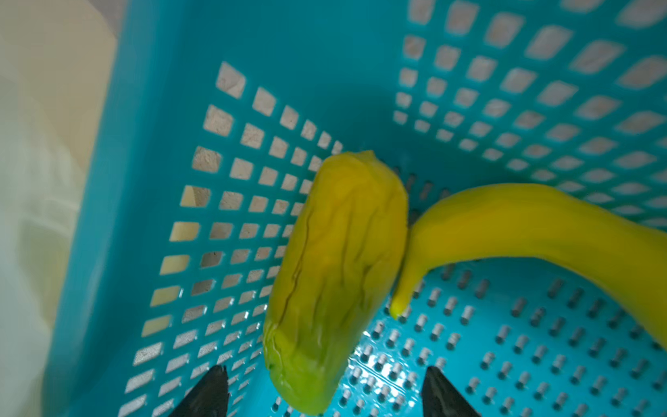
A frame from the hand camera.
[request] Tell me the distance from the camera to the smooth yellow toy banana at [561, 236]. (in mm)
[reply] 103mm.
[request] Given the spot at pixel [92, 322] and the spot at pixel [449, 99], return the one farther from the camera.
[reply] The spot at pixel [449, 99].
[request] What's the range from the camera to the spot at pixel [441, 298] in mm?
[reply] 146mm.
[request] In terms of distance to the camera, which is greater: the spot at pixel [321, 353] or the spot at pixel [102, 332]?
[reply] The spot at pixel [321, 353].
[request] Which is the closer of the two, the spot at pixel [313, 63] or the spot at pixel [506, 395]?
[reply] The spot at pixel [313, 63].
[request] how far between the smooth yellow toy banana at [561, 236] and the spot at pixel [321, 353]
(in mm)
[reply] 104mm.
